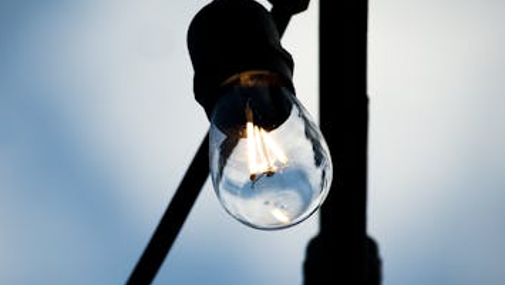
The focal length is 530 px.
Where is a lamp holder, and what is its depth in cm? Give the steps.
Location: (234, 47)
Edges: (194, 67), (275, 27)
Span in the image = √((275 − 194)² + (67 − 27)²) = 90 px
Actual span ≈ 3.1 cm
Distance = focal length × actual span ÷ span in the image = 530 × 3.1 ÷ 90 = 18.3 cm
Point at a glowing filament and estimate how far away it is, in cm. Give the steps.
Location: (262, 151)
Edges: (246, 107), (270, 175)
Span in the image = √((270 − 246)² + (175 − 107)²) = 72 px
Actual span ≈ 2.7 cm
Distance = focal length × actual span ÷ span in the image = 530 × 2.7 ÷ 72 = 19.9 cm
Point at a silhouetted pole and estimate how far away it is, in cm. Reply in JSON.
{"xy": [140, 278], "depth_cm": 24.5}
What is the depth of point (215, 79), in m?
0.182
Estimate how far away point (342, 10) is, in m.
0.195
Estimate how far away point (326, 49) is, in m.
0.202
